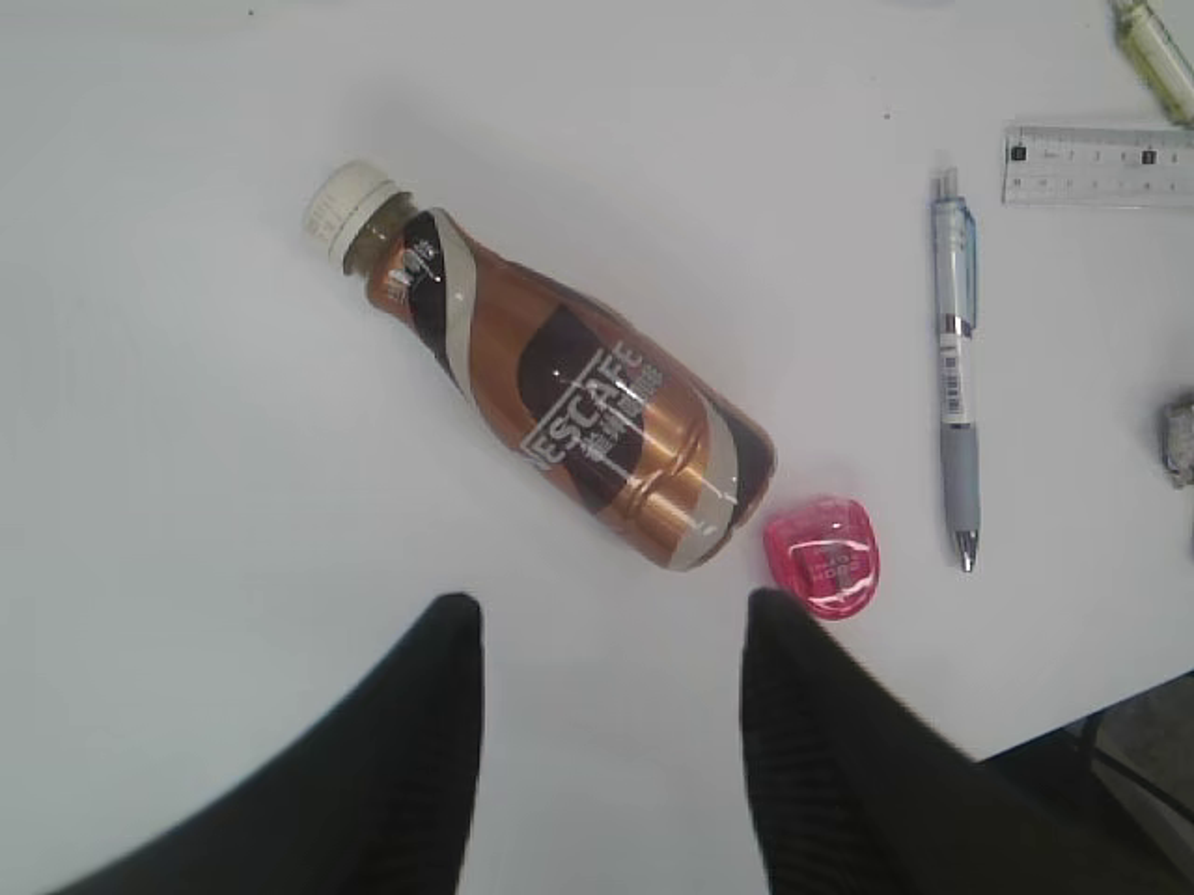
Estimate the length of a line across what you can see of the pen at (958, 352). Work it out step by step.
True size ≈ 15.0 cm
Endpoints: (952, 168), (966, 571)
Apparent size = √((966 − 952)² + (571 − 168)²) = 403 px
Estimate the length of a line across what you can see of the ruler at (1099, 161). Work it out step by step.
True size ≈ 2.8 cm
Endpoints: (1098, 205), (1101, 128)
Apparent size = √((1101 − 1098)² + (205 − 128)²) = 77 px
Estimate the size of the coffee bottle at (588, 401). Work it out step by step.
True size ≈ 16.4 cm
Endpoints: (321, 189), (741, 522)
Apparent size = √((741 − 321)² + (522 − 189)²) = 536 px
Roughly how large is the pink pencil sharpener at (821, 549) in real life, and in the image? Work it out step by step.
True size ≈ 4.1 cm
Endpoints: (807, 506), (844, 618)
Apparent size = √((844 − 807)² + (618 − 506)²) = 118 px
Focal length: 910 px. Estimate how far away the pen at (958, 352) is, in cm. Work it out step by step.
Depth = focal length × true size ÷ apparent size = 910 × 15.0 ÷ 403 = 33.9 cm
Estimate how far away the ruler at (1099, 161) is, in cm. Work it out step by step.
Depth = focal length × true size ÷ apparent size = 910 × 2.8 ÷ 77 = 33.1 cm
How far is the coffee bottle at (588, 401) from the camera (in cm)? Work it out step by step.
Depth = focal length × true size ÷ apparent size = 910 × 16.4 ÷ 536 = 27.8 cm
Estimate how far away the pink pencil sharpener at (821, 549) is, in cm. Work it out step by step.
Depth = focal length × true size ÷ apparent size = 910 × 4.1 ÷ 118 = 31.6 cm
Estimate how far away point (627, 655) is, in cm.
33.6
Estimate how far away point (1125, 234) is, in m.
0.355
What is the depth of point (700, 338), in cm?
33.6
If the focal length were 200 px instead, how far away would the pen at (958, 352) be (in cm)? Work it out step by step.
Depth = focal length × true size ÷ apparent size = 200 × 15.0 ÷ 403 = 7.4 cm
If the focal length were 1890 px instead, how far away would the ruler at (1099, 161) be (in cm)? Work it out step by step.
Depth = focal length × true size ÷ apparent size = 1890 × 2.8 ÷ 77 = 68.7 cm
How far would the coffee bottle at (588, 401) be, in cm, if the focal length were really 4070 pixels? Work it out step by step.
Depth = focal length × true size ÷ apparent size = 4070 × 16.4 ÷ 536 = 124.5 cm
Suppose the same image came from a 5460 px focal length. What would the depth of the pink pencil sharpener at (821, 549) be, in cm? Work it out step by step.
Depth = focal length × true size ÷ apparent size = 5460 × 4.1 ÷ 118 = 189.7 cm
